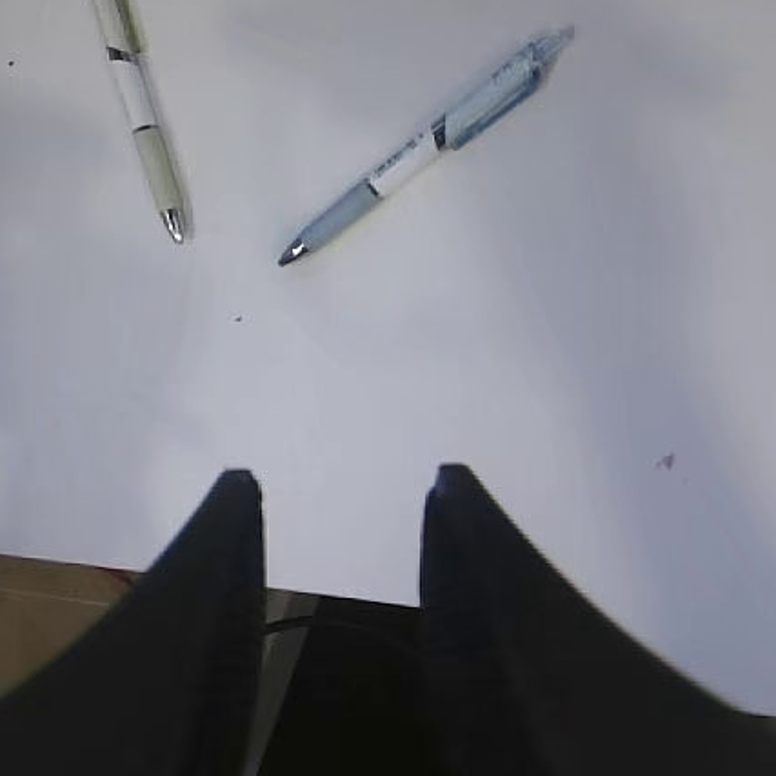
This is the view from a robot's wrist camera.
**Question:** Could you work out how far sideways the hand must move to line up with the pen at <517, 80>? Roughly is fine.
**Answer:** Right: 7 cm.

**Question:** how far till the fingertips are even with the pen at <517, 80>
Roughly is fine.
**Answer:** 25 cm.

